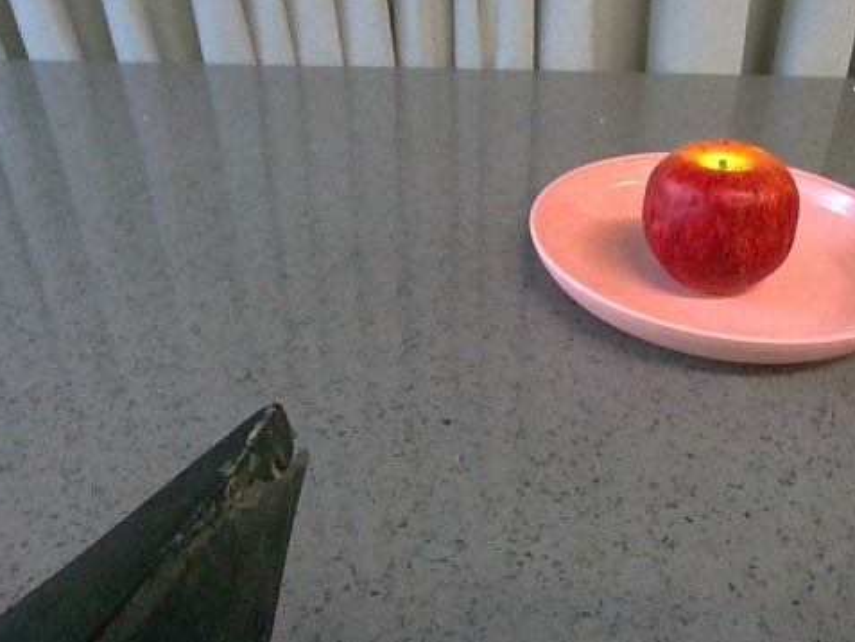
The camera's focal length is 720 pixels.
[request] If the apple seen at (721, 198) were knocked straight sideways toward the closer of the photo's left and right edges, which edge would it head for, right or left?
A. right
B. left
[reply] A
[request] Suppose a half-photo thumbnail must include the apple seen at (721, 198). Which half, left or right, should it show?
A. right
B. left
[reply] A
